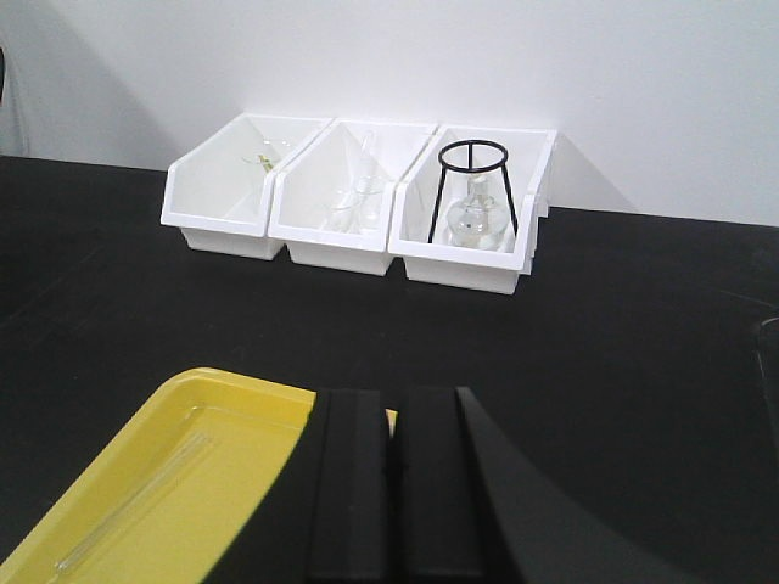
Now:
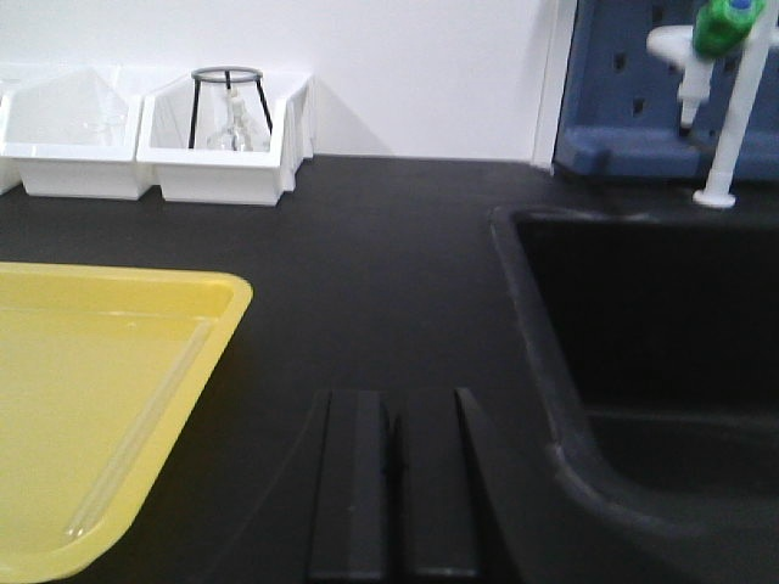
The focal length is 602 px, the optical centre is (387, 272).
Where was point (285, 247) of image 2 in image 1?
[526, 365]
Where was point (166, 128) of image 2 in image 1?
[412, 207]
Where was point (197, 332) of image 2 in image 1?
hidden
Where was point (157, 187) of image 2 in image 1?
[400, 261]
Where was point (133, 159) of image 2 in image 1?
[385, 251]
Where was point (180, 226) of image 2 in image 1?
[425, 321]
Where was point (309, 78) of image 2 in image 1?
[554, 141]
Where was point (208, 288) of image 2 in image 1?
hidden
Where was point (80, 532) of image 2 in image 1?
out of view
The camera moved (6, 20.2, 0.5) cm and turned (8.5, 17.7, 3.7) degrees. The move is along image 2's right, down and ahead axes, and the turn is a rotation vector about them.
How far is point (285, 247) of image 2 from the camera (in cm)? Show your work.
In image 1: (526, 365)
Lens distortion: small
Without the rotation = (526, 365) rotated by (-8.5, -17.7, -3.7) degrees = (347, 453)
Parallax in y = 453 - 247 = 206 px
Pixels from centre = 453 - 272 = 181 px
Depth = (focal length * move down - pixels from centre * move ahead) / parallax = (602 * 20.2 - 181 * 0.5) / 206 = (12160.4 - 90.5) / 206 = 12069.9 / 206 = 58.6 cm
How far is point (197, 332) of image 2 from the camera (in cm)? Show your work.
In image 1: hidden, so can't triangulate
Estimated depth ~ 44.5 cm
